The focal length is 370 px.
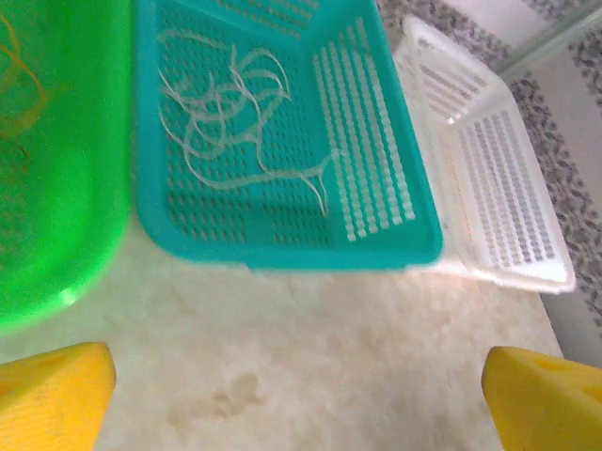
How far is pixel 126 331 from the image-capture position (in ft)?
0.853

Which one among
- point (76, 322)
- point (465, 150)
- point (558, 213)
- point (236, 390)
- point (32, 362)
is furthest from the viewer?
point (558, 213)

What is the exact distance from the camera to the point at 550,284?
42.9cm

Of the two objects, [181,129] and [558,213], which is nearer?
[181,129]

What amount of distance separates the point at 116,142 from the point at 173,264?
12.2cm

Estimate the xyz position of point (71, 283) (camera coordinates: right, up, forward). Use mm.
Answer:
(-101, -25, 167)

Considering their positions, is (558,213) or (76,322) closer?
(76,322)

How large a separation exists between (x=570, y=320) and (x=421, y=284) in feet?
1.342

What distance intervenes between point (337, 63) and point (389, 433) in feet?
1.329

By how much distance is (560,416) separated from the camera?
0.069 metres

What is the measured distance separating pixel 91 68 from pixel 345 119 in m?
0.265

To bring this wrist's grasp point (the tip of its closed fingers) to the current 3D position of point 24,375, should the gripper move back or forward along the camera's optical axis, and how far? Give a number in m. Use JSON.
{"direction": "back", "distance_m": 0.021}

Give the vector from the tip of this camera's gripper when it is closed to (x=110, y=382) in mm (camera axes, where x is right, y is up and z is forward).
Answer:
(-48, -6, 1)

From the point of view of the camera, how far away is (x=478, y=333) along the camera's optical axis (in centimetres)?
49.5

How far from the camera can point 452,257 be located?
359 millimetres

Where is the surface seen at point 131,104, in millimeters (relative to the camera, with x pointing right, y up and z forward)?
(-93, 71, 210)

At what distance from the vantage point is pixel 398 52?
463mm

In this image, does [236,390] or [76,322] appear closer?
[76,322]

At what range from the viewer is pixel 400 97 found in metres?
0.379

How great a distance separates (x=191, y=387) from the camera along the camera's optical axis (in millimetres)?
271

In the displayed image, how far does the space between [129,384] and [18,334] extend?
0.075 m

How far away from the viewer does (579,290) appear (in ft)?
2.145

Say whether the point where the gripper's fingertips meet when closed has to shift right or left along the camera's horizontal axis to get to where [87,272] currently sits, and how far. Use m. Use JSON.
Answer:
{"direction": "left", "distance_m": 0.098}

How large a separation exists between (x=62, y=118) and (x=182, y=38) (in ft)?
0.558

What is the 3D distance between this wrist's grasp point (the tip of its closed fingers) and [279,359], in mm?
239

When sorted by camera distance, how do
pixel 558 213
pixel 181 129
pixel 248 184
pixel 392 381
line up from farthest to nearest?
pixel 558 213, pixel 392 381, pixel 248 184, pixel 181 129

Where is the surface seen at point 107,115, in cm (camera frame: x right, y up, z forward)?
(-10.4, 6.3, 20.4)
